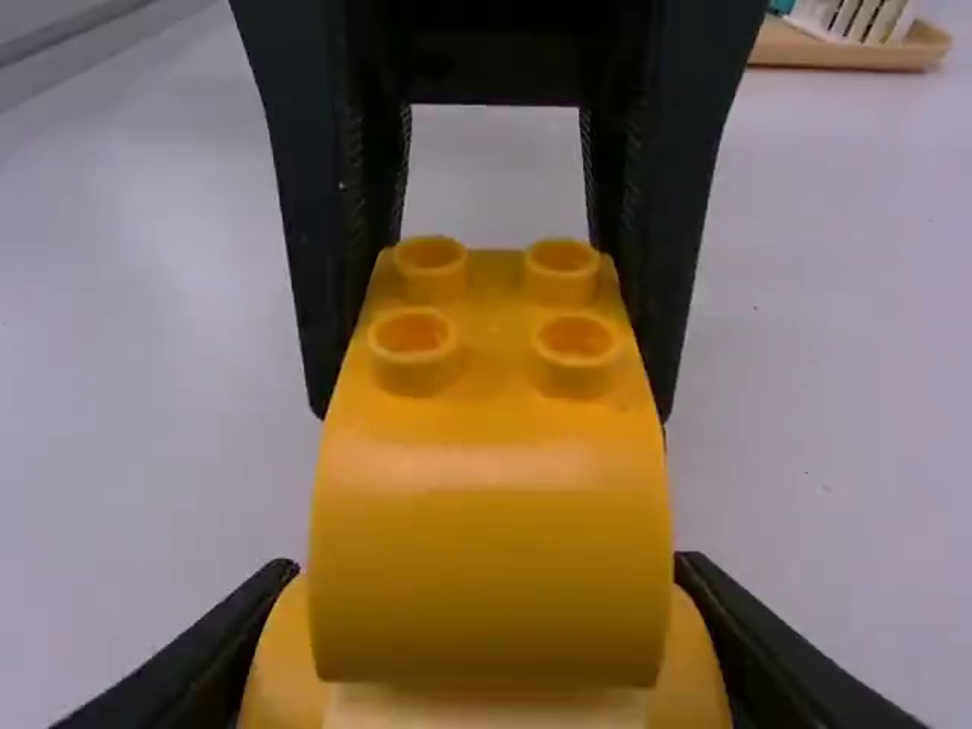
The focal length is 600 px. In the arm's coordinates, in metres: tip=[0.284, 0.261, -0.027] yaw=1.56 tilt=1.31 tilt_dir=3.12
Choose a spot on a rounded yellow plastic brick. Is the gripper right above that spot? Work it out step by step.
Rounded yellow plastic brick: at (486, 524)
Where the gripper would land: (492, 589)
Error right in the image ≈ -0.002 m
Error up in the image ≈ -0.017 m, ignoring height (the point only appears above the landing spot because of the viewpoint)
Image right, in the arm's axes = (cos(yaw), sin(yaw)) = (cos(1.56), sin(1.56)) = (0.011, 1.000)
Image up, in the arm's axes = (-sin(yaw), cos(yaw)) = (-1.000, 0.011)
Move = error right × image right + error up × image up = -0.002 × (0.011, 1.000) + (-0.017) × (-1.000, 0.011) = (0.017, -0.002) m
Target = tip + move = (0.284, 0.261) + (0.017, -0.002) = (0.301, 0.259) m
Distance to move = √(0.017² + (-0.002)²) = 0.017 m
Lined up (within 0.02 m)? 0.017 < 0.02, so yes
